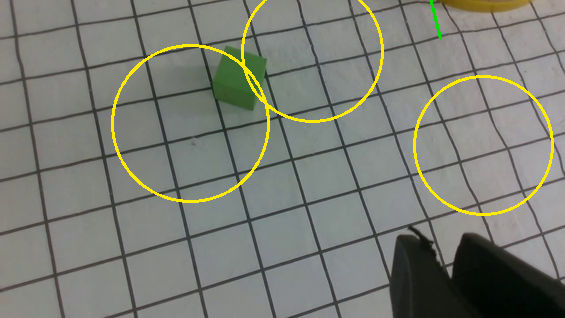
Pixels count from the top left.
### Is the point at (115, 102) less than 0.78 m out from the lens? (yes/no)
yes

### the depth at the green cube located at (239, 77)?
0.319 m

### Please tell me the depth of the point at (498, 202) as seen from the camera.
0.359 m

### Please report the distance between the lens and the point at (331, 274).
0.320 m

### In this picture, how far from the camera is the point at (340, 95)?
0.366 m

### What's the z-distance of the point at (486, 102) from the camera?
0.387 m

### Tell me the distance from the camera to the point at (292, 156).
0.343 m

